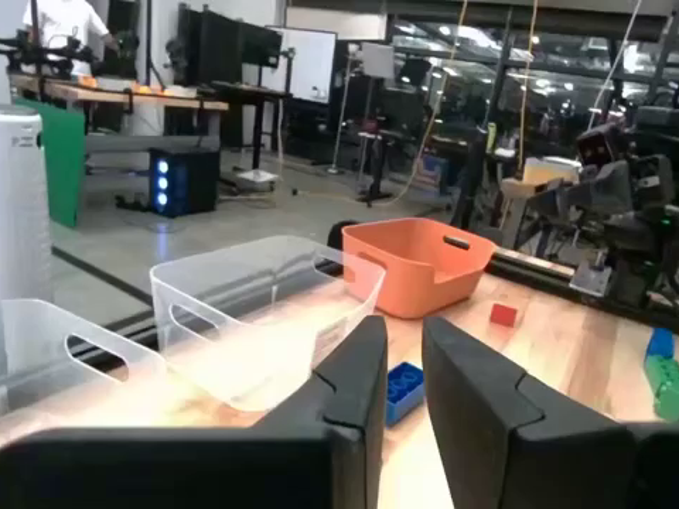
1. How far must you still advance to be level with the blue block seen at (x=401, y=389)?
22.1 cm
